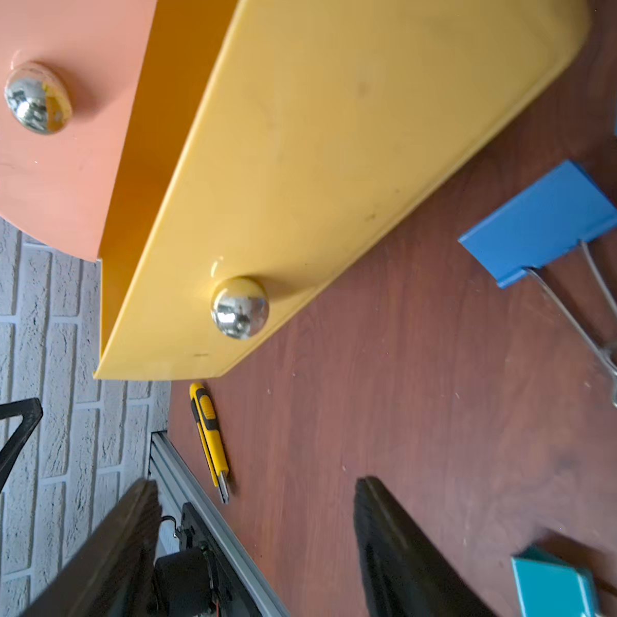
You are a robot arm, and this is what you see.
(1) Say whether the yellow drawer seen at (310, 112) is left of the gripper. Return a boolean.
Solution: False
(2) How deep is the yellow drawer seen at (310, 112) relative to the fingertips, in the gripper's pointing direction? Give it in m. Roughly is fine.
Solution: 0.02
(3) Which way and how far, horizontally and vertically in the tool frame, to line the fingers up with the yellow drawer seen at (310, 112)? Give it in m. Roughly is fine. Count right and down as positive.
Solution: [0.01, -0.09]
